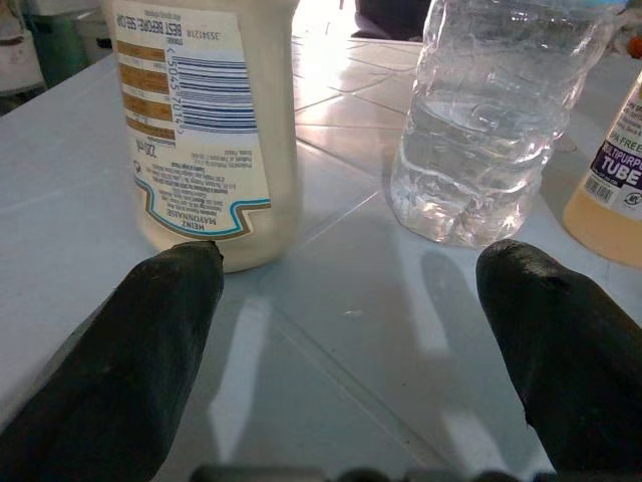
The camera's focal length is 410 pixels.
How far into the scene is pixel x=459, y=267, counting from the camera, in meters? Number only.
0.161

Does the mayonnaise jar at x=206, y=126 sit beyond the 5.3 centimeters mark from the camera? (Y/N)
Y

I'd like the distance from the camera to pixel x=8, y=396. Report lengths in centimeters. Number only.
10.1

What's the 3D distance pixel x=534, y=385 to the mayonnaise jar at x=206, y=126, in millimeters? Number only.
97

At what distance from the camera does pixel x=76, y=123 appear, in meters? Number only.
0.245

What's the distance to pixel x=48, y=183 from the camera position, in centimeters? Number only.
18.4

